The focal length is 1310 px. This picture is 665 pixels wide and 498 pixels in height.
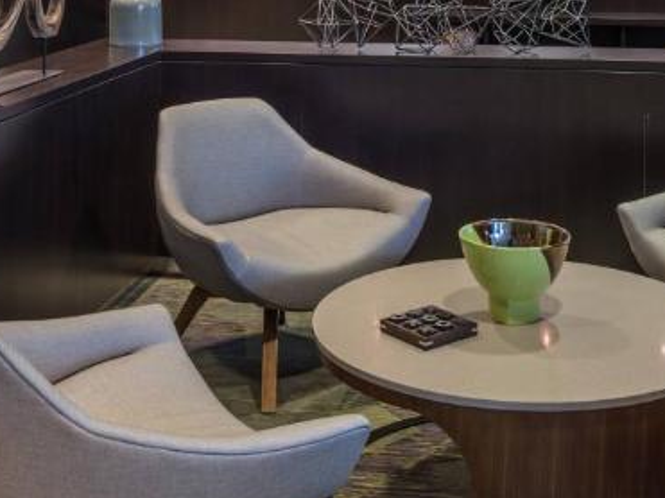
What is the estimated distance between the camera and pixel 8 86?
3.91 m

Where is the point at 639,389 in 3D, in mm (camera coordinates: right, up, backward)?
(599, -274, -2551)

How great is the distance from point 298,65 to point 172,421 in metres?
2.62

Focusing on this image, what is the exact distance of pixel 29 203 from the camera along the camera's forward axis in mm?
3860

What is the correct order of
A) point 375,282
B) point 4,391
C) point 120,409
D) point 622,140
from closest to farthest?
1. point 4,391
2. point 120,409
3. point 375,282
4. point 622,140

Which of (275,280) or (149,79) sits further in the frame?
(149,79)

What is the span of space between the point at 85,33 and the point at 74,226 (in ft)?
19.5

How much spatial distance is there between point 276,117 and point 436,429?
1247mm

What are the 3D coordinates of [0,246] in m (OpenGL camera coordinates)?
(-0.91, 0.01, -3.65)

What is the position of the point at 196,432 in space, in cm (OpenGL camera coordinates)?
(-25, -33, -242)

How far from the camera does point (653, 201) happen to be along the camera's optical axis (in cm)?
392

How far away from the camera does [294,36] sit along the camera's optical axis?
8431 millimetres

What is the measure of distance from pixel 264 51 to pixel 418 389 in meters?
2.68

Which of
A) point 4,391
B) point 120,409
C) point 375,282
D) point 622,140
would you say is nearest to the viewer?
point 4,391

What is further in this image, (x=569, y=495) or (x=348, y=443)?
(x=569, y=495)

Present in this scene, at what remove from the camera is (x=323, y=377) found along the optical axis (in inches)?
159

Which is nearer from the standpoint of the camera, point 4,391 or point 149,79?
point 4,391

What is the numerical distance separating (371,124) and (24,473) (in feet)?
9.86

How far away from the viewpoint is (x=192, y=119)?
161 inches

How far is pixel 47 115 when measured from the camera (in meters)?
3.95

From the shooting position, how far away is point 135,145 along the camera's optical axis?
15.9ft

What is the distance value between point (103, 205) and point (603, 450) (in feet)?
7.87

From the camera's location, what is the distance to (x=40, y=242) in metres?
3.96
